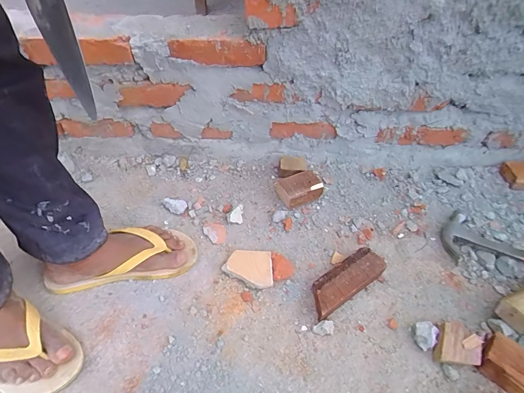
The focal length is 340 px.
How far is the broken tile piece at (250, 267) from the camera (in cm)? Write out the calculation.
Edge pixels: (221, 269), (272, 269)
Actual size ≈ 9.1 cm
Size in pixels = 272 - 221 = 51 px
Depth = focal length × actual size / size in pixels = 340 × 9.1 / 51 = 60.7 cm
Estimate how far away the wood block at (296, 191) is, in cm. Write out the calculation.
Edge pixels: (278, 197), (322, 182)
Actual size ≈ 9.9 cm
Size in pixels = √((322 - 278)² + (197 - 182)²) = 46 px
Depth = focal length × actual size / size in pixels = 340 × 9.9 / 46 = 73.2 cm
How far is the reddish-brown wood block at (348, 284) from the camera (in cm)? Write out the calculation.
Edge pixels: (316, 311), (383, 258)
Actual size ≈ 14.3 cm
Size in pixels = √((383 - 316)² + (311 - 258)²) = 85 px
Depth = focal length × actual size / size in pixels = 340 × 14.3 / 85 = 57.2 cm
